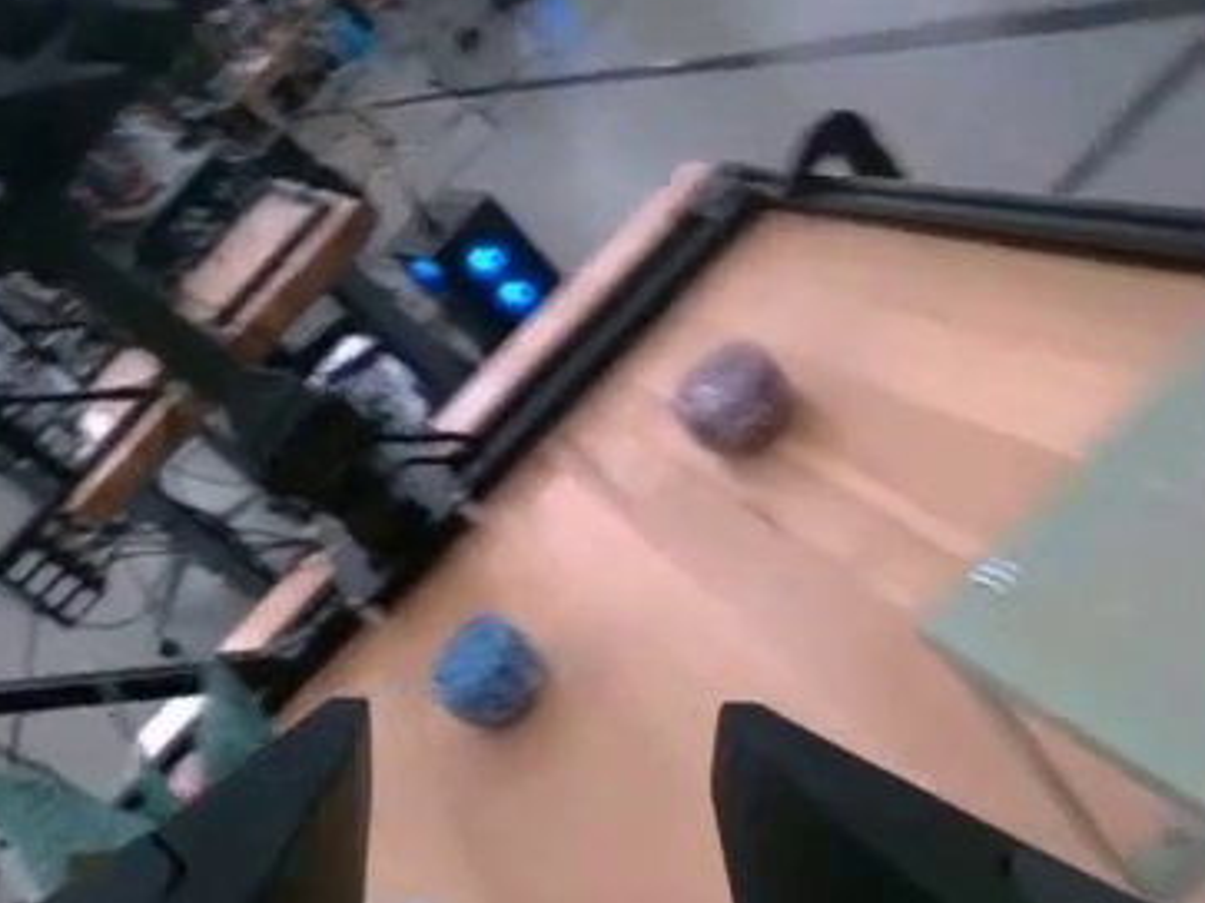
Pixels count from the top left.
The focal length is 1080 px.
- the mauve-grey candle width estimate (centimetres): 5.9
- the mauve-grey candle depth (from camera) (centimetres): 58.9
